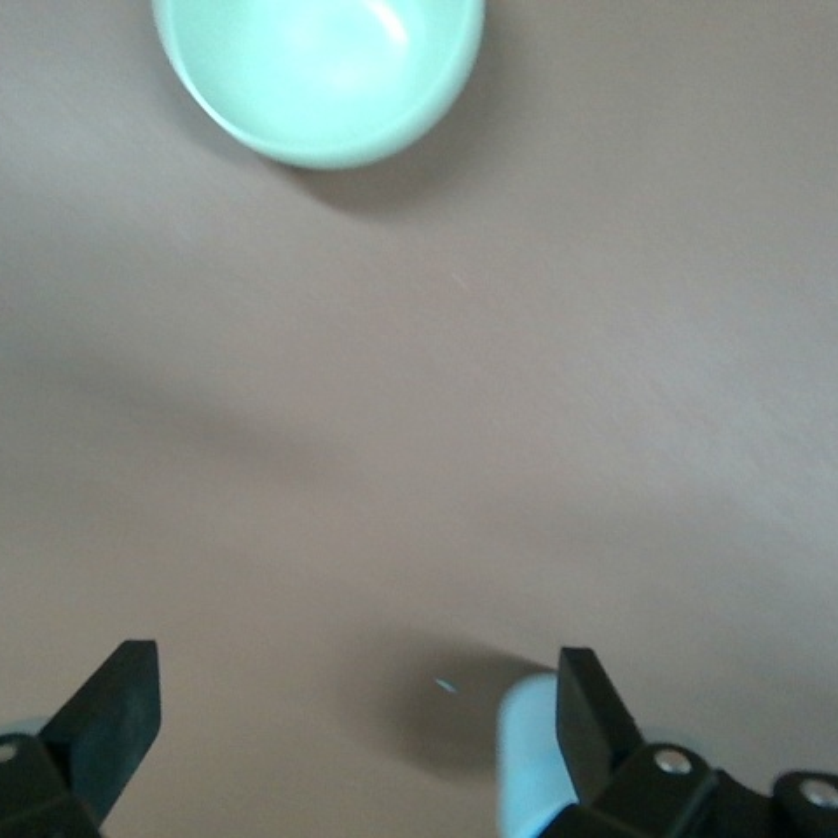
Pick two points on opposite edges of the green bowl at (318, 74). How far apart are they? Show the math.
Real size ≈ 12.0 cm
Edges: (182, 85), (465, 85)
Size in the image = 465 - 182 = 283 px
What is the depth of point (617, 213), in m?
0.341
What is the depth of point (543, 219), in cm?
34.2
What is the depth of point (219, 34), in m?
0.308
